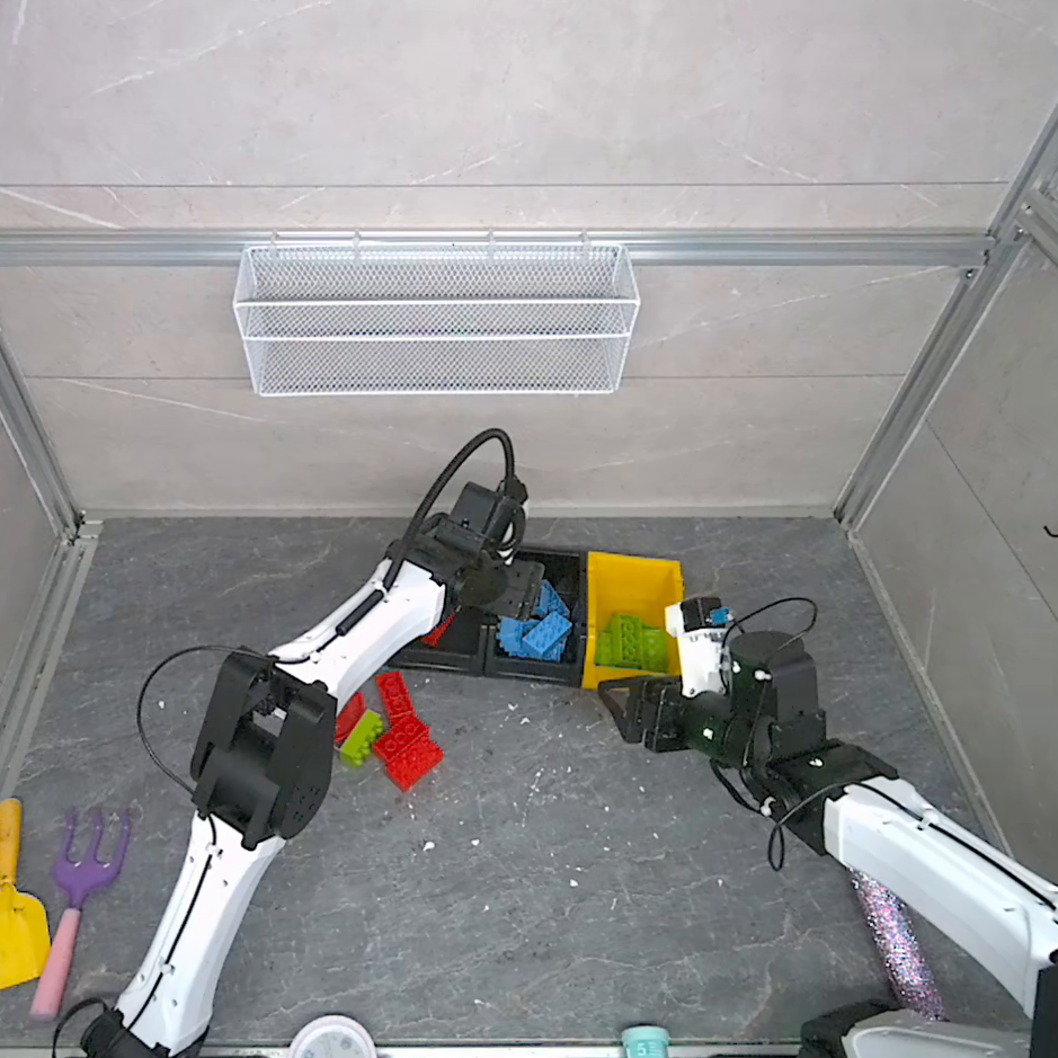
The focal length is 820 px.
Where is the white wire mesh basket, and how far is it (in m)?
(302, 314), 0.919 m
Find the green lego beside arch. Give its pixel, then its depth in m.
(366, 731), 0.971 m
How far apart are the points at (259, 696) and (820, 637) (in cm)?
80.3
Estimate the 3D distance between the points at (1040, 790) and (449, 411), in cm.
83.0
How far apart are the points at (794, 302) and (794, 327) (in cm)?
4.1
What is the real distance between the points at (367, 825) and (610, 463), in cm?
62.3
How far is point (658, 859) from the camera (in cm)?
90.4
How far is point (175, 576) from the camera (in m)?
1.16
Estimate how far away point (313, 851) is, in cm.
90.5
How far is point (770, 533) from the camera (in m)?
1.21
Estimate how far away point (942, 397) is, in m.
1.08
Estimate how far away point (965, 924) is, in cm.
50.0
